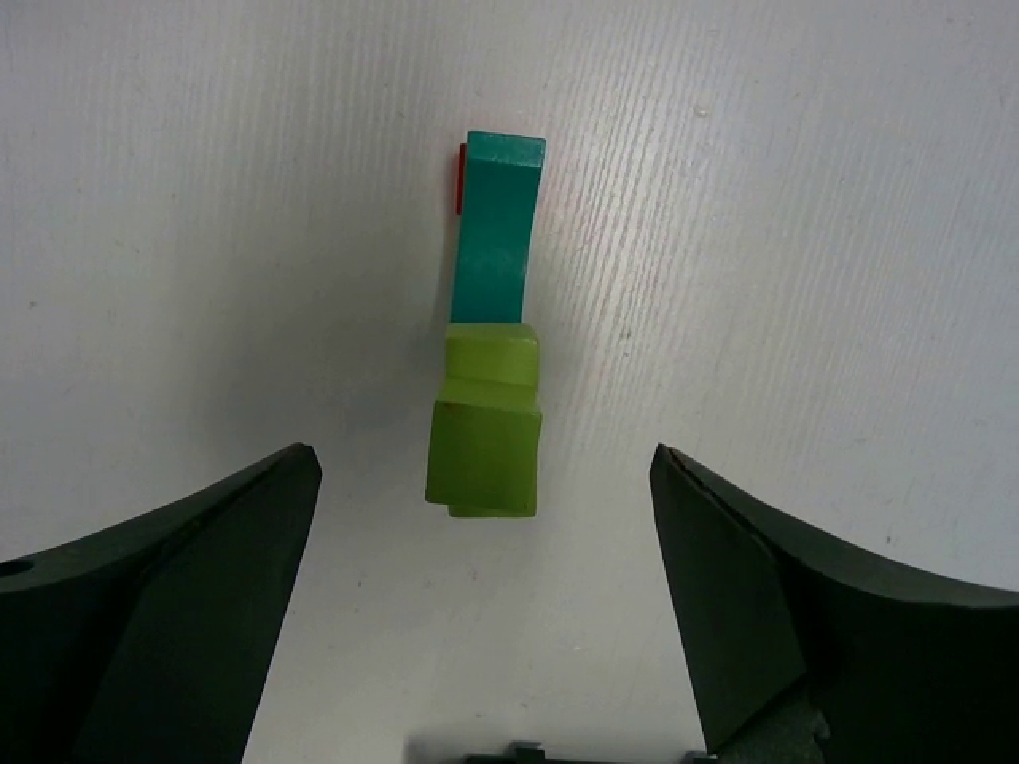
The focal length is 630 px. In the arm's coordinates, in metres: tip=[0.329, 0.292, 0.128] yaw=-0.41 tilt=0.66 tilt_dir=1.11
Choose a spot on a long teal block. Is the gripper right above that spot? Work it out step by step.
Long teal block: pixel (503, 163)
Where the gripper would land: (483, 460)
Error right in the picture ~ 0.005 m
Error up in the picture ~ 0.075 m
Picture right, in the arm's axes = (cos(yaw), sin(yaw)) = (cos(-0.41), sin(-0.41)) = (0.917, -0.399)
Picture up, in the arm's axes = (-sin(yaw), cos(yaw)) = (0.399, 0.917)
Move = error right * picture right + error up * picture up = 0.005 * (0.917, -0.399) + 0.075 * (0.399, 0.917) = (0.035, 0.067) m
Goal = tip + move = (0.329, 0.292) + (0.035, 0.067) = (0.364, 0.359) m
Length of the move = sqrt(0.035**2 + 0.067**2) = 0.076 m
Lined up (within 0.02 m)? 0.076 >= 0.02, so no
